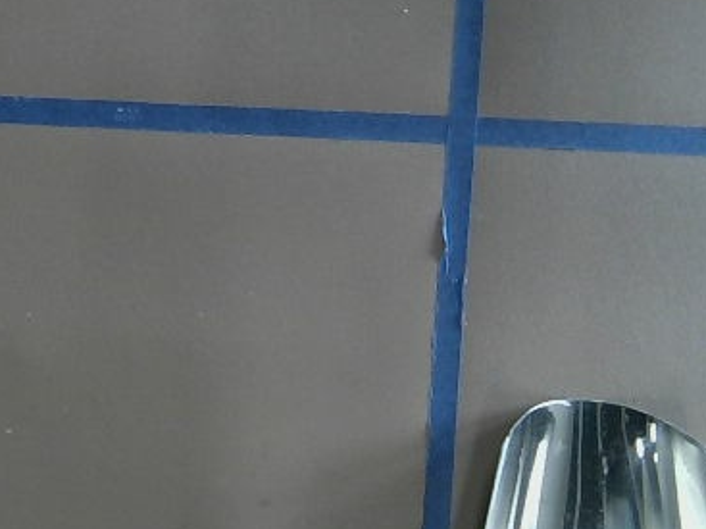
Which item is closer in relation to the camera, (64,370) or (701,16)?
(64,370)

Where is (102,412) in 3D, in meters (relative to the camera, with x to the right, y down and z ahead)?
(-0.091, 0.054, 0.313)

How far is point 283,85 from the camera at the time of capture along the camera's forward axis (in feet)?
1.06

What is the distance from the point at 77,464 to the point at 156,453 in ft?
0.10

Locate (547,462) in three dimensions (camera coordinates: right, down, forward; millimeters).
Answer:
(67, 69, 314)

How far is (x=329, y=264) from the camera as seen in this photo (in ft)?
1.05

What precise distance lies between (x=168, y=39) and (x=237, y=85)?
30mm

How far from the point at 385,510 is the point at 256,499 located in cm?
4.7

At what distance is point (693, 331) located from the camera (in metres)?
0.33

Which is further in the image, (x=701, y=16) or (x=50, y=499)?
(x=701, y=16)

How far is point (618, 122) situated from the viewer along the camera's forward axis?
0.33m

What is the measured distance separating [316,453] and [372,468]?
0.068 ft

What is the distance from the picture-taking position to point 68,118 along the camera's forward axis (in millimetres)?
318

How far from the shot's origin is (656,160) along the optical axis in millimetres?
330

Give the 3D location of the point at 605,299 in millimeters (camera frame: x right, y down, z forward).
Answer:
(89, 13, 326)

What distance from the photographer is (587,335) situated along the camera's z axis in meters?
0.33

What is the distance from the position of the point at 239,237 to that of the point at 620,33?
0.15 metres

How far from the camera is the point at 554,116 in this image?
0.33 metres

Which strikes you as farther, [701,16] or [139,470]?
[701,16]

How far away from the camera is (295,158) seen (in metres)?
0.32

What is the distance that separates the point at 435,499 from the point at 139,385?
0.11 meters
